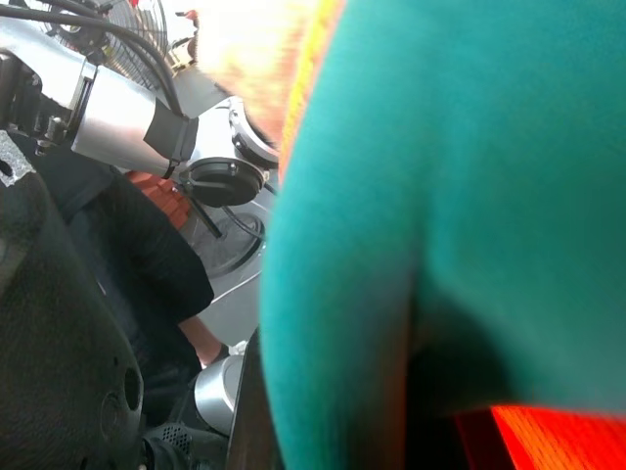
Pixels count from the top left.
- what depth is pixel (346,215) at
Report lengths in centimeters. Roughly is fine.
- 5 cm
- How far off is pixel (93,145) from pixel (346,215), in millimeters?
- 291 mm
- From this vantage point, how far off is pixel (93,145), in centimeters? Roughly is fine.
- 29 cm
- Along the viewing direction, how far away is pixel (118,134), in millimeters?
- 287 mm
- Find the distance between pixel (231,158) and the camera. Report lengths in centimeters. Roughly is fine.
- 32 cm
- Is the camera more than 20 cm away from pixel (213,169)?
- yes
